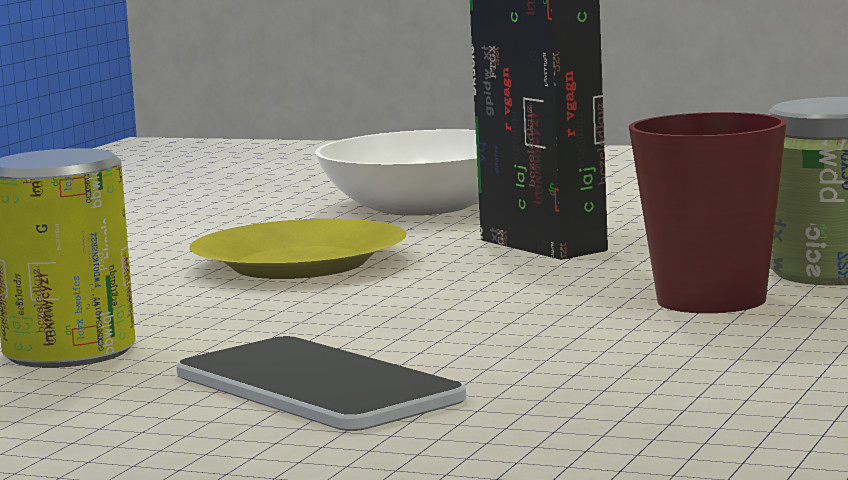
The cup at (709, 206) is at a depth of 118.4 cm.
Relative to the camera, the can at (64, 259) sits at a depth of 114.4 cm.
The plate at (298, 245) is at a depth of 143.0 cm.
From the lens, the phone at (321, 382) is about 107.0 cm away.
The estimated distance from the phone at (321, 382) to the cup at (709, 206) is 25.6 cm.
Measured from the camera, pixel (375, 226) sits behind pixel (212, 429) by 40.0 cm.
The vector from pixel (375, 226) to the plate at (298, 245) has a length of 5.3 cm.
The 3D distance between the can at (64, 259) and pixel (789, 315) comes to 40.1 cm.
